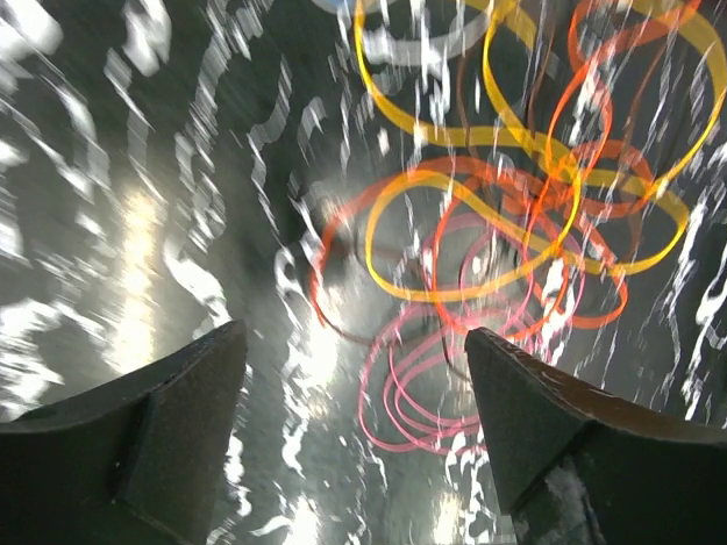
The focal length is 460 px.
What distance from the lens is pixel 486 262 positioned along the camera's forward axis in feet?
0.89

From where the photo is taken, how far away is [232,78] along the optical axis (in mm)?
219

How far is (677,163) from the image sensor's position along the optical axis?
28.9 cm

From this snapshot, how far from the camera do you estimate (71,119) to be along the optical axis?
20.6cm

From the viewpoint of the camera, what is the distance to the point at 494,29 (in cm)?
24.4

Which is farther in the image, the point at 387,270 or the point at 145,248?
the point at 387,270

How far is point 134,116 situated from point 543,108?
0.716 feet

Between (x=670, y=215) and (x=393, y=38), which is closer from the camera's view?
(x=393, y=38)

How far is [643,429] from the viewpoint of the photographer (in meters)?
0.07

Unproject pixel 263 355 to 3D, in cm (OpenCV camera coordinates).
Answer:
(-5.5, 4.6, 25.1)

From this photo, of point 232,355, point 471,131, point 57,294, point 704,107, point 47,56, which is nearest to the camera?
point 232,355

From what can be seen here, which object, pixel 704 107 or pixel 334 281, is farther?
pixel 704 107

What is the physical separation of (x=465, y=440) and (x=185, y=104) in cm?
25.6

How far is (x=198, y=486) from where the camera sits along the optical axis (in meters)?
0.10

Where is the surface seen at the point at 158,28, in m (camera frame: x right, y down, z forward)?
(-0.094, -0.112, 0.207)

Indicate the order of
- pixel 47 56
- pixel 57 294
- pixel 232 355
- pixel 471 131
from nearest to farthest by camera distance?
pixel 232 355 < pixel 47 56 < pixel 57 294 < pixel 471 131

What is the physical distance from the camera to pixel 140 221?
222 millimetres

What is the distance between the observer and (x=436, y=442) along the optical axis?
11.40 inches

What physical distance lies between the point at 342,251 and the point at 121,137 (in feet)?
0.40

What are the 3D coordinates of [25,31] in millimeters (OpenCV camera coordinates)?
(-147, -105, 196)

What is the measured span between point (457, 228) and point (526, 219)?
0.04m

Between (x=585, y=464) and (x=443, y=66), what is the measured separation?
0.722 ft

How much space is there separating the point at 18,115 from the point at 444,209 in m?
0.21
